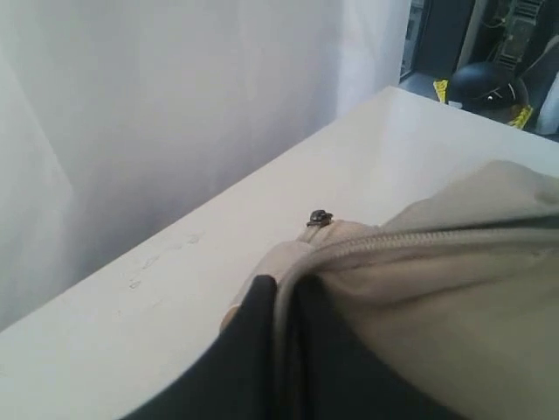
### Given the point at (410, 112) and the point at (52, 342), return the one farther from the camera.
The point at (410, 112) is the farther one.

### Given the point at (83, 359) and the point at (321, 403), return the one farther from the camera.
The point at (83, 359) is the farther one.

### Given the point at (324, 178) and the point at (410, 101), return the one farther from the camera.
The point at (410, 101) is the farther one.

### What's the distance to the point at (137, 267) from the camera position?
423 millimetres, roughly.

